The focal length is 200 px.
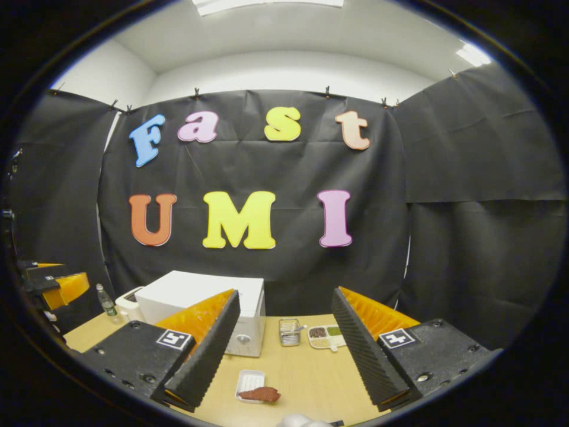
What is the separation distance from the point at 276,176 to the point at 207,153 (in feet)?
1.314

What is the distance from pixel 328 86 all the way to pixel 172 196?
121.6 cm

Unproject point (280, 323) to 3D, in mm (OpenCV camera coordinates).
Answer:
(-15, 490, 630)

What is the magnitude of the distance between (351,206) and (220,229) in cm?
66.6

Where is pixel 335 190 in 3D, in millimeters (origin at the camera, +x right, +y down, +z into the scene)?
(251, -129, 910)

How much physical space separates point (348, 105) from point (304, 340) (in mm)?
1405

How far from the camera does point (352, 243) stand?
2.966 ft

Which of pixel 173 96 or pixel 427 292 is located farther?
pixel 173 96

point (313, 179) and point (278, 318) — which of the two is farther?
point (313, 179)

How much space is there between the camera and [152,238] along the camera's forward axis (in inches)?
33.91

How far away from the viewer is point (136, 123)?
0.846 meters

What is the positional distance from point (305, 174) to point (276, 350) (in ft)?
2.916

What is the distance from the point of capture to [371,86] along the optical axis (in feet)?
3.157

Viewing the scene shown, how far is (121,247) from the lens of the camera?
0.838 metres

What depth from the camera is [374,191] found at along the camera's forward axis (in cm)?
91.2

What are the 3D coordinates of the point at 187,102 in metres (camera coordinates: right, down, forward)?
(-0.609, -0.804, 0.891)

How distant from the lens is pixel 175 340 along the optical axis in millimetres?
58

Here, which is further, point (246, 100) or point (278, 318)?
point (246, 100)

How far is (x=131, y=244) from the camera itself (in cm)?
84.7

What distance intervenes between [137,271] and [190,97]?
1289 mm

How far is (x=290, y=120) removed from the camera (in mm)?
940
